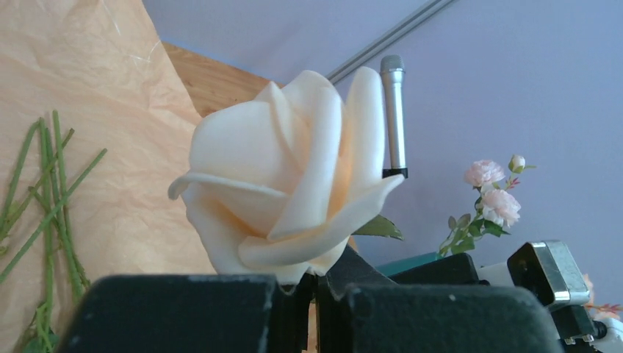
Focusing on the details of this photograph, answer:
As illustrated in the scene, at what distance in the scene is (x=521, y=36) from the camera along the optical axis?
71.4 cm

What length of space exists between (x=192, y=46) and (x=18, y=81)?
1.105ft

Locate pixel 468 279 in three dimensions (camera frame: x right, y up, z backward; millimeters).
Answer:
(111, -73, -233)

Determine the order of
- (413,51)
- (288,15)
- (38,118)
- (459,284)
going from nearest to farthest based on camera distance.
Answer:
(459,284) → (38,118) → (288,15) → (413,51)

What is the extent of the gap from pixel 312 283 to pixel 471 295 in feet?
0.160

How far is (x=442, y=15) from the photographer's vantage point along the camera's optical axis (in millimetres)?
805

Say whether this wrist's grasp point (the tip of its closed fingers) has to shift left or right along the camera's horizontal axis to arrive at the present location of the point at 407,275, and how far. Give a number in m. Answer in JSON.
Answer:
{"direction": "right", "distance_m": 0.073}

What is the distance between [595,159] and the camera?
646mm

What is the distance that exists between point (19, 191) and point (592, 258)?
95.8 centimetres

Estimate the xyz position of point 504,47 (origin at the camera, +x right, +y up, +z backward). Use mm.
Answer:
(435, 308, -733)

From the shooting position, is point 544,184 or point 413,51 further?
point 413,51

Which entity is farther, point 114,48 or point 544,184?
point 544,184

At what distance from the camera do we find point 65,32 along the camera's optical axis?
42.4 centimetres

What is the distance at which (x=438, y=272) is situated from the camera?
9.61 inches

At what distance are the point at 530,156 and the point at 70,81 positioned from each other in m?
0.872

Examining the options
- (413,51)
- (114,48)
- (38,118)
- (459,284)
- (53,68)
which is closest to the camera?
(459,284)

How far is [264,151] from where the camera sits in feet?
0.317

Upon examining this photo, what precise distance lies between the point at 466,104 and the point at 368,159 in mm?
788

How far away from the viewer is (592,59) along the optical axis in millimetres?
648

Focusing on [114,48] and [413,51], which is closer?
[114,48]

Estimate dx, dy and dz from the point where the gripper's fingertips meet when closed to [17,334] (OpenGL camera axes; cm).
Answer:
(-28.5, -13.0, -15.2)

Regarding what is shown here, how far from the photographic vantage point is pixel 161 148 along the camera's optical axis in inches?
20.24

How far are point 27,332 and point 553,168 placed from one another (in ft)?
2.938

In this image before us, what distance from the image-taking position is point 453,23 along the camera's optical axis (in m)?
0.792

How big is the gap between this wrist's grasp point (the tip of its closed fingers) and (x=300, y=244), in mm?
63

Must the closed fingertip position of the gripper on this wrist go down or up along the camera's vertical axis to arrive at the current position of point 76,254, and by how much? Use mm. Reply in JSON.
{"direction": "down", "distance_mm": 67}

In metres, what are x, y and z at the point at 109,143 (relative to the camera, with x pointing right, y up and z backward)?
(-0.298, 0.052, -0.450)
